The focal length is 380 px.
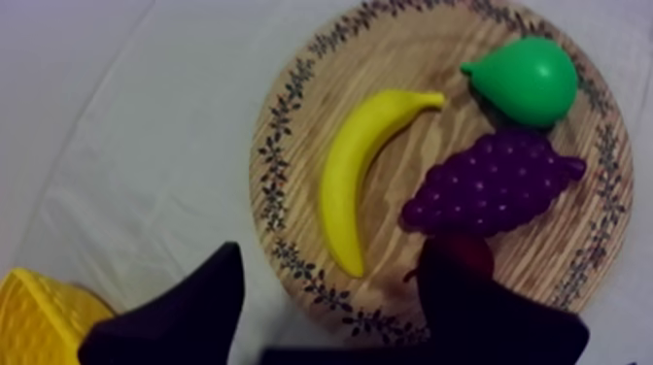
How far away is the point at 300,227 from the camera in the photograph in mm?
305

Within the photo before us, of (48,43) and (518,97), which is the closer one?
(518,97)

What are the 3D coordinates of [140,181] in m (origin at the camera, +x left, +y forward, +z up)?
(0.202, 0.374, 0.005)

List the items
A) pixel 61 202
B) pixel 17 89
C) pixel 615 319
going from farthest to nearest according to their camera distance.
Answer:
pixel 61 202
pixel 17 89
pixel 615 319

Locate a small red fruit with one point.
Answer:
[463, 254]

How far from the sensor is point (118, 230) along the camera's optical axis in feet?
1.226

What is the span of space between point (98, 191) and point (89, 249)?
0.073 m

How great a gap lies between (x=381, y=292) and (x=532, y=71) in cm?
20.1

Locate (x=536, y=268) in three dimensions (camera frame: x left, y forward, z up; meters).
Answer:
(-0.163, 0.252, -0.064)

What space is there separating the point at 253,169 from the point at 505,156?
0.206m

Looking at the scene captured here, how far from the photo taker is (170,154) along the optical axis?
369 mm

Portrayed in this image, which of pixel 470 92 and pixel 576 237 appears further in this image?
pixel 470 92

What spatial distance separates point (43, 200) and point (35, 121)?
0.408 ft

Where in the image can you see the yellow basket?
[40,315]

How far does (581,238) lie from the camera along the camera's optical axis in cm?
24.1

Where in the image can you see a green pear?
(530, 77)

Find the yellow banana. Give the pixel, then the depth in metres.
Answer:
(350,184), 0.280 metres

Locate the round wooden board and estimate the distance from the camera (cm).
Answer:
[276, 126], 32.8 cm

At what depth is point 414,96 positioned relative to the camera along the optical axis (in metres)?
0.293

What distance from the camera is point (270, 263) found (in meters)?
0.314

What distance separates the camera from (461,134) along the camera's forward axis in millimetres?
292

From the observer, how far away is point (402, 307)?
0.896 ft
